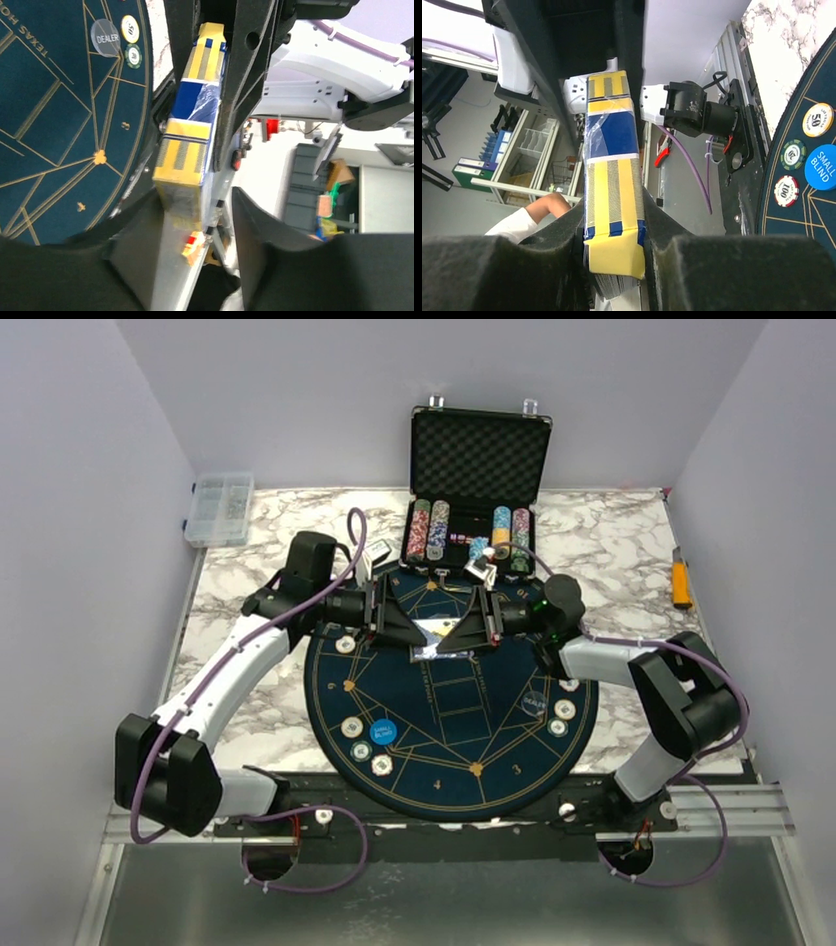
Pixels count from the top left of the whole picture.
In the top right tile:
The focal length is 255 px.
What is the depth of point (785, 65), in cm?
38.1
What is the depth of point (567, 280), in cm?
7.6
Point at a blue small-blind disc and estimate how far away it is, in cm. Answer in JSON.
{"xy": [822, 167], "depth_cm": 27.4}
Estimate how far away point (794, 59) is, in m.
0.365
